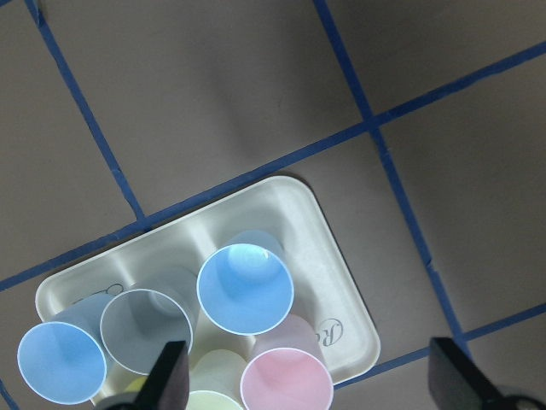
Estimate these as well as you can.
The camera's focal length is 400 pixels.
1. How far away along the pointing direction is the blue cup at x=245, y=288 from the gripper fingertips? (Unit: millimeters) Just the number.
218
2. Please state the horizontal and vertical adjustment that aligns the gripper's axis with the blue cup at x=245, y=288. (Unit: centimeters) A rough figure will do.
4 left, 5 down
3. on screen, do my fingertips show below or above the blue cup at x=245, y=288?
below
